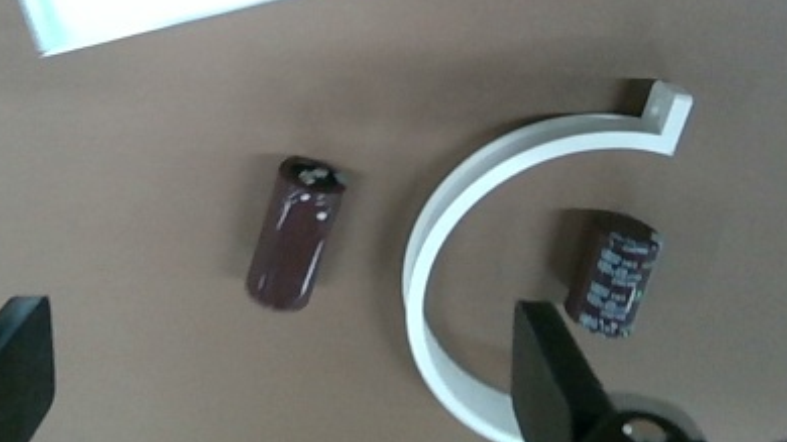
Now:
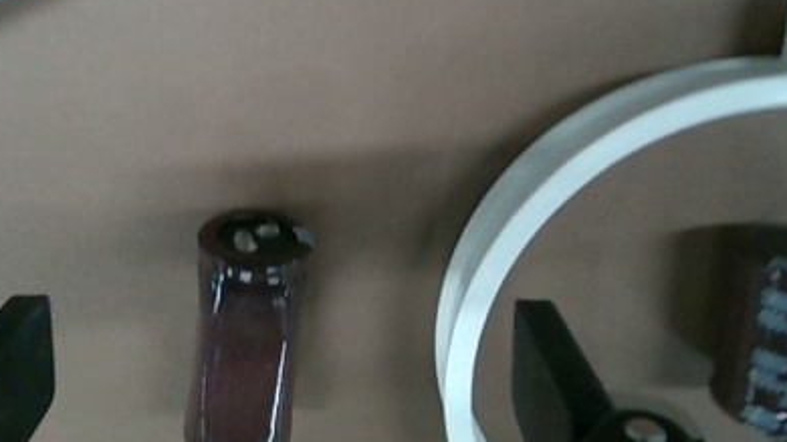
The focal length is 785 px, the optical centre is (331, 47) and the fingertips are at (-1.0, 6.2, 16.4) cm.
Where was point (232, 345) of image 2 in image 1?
[287, 238]
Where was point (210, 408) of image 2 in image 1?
[267, 273]
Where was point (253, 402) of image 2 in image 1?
[293, 274]
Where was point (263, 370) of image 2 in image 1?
[303, 256]
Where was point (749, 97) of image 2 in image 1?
[614, 141]
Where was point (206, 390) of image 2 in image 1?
[266, 263]
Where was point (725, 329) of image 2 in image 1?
[580, 269]
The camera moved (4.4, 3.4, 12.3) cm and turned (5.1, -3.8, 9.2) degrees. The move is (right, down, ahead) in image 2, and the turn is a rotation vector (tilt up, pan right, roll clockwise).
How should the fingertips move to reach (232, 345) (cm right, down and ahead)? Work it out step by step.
In image 1: (287, 238)
Lens distortion: small
With the camera's turn undone = (287, 238) rotated by (-5.1, 3.8, -9.2) degrees = (376, 314)
Parallax in x = 376 - 232 = 144 px
Pixels from centre = 376 - 331 = 45 px
Depth = (focal length * move right - pixels from centre * move ahead) / parallax = (785 * 4.4 - 45 * 12.3) / 144 = (3454 - 553.5) / 144 = 2900.5 / 144 = 20.1 cm
Right of the camera = (x - centre x) * depth / focal length = (232 - 331) * 20.1 / 785 = -2.5 cm
Down from the camera = (y - centre y) * depth / focal length = (345 - 47) * 20.1 / 785 = 7.6 cm
Offset = (right, down, depth) - fingertips = (-2.5, 7.6, 20.1) - (-1.0, 6.2, 16.4) = (-1.5, 1.4, 3.7) cm
Between the fingers? no
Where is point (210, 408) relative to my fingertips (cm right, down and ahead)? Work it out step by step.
In image 1: (267, 273)
Lens distortion: small
With the camera's turn undone = (267, 273) rotated by (-5.1, 3.8, -9.2) degrees = (362, 354)
Parallax in x = 362 - 210 = 152 px
Pixels from centre = 362 - 331 = 31 px
Depth = (focal length * move right - pixels from centre * move ahead) / parallax = (785 * 4.4 - 31 * 12.3) / 152 = (3454 - 381.3) / 152 = 3072.7 / 152 = 20.2 cm
Right of the camera = (x - centre x) * depth / focal length = (210 - 331) * 20.2 / 785 = -3.1 cm
Down from the camera = (y - centre y) * depth / focal length = (408 - 47) * 20.2 / 785 = 9.3 cm
Offset = (right, down, depth) - fingertips = (-3.1, 9.3, 20.2) - (-1.0, 6.2, 16.4) = (-2.1, 3.1, 3.8) cm
Between the fingers? no
